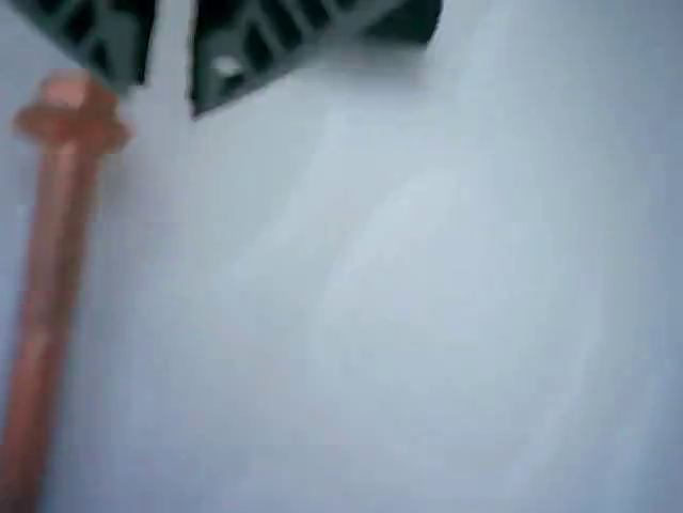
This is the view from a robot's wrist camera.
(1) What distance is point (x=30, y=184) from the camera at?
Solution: Maybe 21.9cm.
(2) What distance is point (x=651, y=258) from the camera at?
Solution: Maybe 21.2cm.
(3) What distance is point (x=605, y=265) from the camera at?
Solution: Maybe 21.4cm.
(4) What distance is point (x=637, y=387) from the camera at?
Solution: Maybe 23.0cm.
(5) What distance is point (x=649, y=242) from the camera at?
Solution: Maybe 21.1cm.
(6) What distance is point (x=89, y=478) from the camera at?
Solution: Maybe 24.9cm.
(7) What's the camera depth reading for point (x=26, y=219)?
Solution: The camera is 22.4cm from point (x=26, y=219).
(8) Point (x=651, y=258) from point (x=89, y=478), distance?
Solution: Around 29.3cm.
